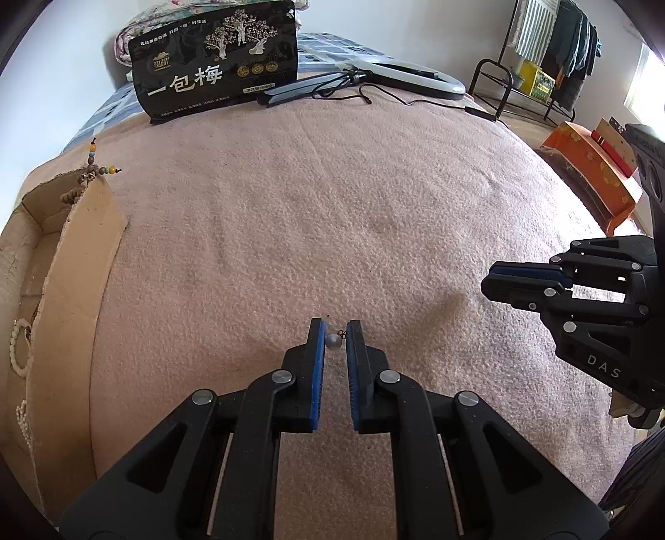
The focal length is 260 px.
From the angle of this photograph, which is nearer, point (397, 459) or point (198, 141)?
point (397, 459)

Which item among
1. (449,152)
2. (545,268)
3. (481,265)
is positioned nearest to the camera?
(545,268)

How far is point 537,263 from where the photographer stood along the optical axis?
124 mm

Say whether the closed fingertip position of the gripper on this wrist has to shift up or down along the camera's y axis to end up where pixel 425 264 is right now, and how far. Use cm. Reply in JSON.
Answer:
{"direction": "up", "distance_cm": 3.3}

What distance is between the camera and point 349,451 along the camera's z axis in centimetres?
10.3

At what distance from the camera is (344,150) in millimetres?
237

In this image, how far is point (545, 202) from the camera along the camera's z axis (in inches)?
9.34

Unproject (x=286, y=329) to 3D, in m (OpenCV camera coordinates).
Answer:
(-0.026, 0.037, 0.138)

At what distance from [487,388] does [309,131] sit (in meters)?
0.29

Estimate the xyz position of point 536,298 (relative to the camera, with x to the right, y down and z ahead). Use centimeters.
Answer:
(11.4, 2.1, 10.9)

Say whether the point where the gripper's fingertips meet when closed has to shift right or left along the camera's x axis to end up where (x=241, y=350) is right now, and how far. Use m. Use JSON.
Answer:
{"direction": "left", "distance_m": 0.050}

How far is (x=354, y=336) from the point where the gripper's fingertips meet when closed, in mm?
24

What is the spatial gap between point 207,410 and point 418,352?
114 mm

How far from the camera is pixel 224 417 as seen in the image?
6.5cm

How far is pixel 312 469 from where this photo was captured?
0.10 metres

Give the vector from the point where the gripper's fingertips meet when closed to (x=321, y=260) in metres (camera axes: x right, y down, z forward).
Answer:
(-0.008, -0.036, 0.033)

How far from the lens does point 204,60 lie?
0.23m

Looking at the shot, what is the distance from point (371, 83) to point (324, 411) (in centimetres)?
49.4

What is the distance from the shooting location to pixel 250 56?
0.25 meters

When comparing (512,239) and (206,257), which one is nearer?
(206,257)

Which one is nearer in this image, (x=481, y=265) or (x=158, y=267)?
(x=158, y=267)

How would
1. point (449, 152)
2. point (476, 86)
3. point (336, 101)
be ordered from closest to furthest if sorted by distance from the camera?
point (449, 152) → point (336, 101) → point (476, 86)

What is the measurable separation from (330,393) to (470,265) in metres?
0.13

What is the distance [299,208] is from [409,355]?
0.420 feet

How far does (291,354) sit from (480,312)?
0.13 m

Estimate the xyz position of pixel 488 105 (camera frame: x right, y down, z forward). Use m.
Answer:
(1.159, -1.176, 1.395)

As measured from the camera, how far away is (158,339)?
0.408 feet
